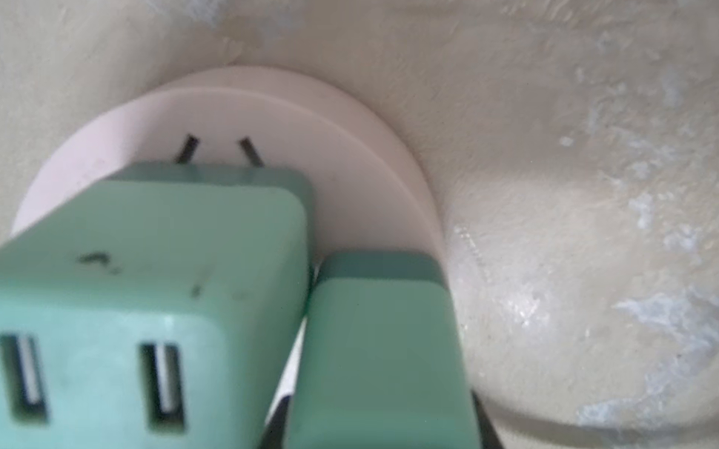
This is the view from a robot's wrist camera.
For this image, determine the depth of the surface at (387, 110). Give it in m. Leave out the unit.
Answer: 0.13
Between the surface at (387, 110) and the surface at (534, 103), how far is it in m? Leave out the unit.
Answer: 0.04
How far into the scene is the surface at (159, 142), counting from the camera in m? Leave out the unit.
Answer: 0.12
